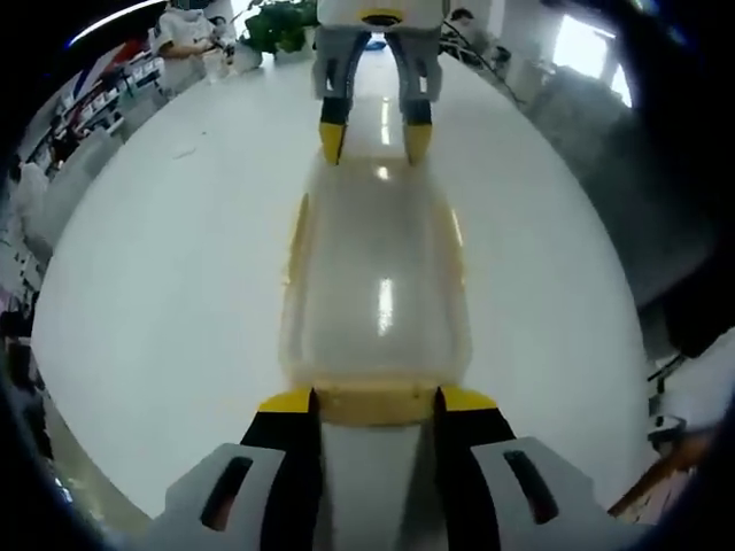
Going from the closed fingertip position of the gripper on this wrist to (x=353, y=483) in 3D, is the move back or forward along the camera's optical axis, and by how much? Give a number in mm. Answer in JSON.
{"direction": "back", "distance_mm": 24}

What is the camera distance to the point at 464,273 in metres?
0.166

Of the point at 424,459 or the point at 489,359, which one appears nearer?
the point at 424,459

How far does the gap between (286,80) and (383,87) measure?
0.806 ft

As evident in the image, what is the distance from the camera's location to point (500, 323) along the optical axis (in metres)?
0.149

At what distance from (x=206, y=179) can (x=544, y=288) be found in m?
0.361

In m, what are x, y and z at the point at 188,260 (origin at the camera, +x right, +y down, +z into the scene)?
(-0.161, -0.014, 0.167)

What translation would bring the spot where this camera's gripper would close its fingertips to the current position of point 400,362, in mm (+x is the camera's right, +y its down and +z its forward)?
(18, 0, 11)

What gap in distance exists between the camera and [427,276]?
163 mm

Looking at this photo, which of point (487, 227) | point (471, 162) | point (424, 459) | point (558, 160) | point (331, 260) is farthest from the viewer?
point (558, 160)

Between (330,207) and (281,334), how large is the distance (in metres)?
0.106

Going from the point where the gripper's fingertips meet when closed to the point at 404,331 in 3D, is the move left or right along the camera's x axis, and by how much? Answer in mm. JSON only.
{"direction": "right", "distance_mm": 21}

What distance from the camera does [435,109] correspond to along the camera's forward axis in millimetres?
302

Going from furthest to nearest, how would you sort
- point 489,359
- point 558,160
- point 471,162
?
point 558,160 > point 471,162 > point 489,359

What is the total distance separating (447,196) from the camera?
0.664 feet

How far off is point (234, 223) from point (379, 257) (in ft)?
0.429

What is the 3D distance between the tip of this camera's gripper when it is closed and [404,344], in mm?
28

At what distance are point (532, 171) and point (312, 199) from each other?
263mm

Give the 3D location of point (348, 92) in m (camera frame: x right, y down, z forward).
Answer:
(-0.021, -0.147, 0.155)

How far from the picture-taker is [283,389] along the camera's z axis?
12.5 centimetres

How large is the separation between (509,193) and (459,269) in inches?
4.71

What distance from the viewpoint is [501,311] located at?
0.153 m

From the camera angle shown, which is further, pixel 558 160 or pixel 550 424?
pixel 558 160

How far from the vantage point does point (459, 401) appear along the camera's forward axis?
0.089 metres

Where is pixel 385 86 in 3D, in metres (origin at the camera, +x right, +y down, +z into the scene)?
(0.020, -0.350, 0.351)

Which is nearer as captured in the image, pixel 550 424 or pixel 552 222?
pixel 550 424

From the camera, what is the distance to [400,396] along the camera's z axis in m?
0.114
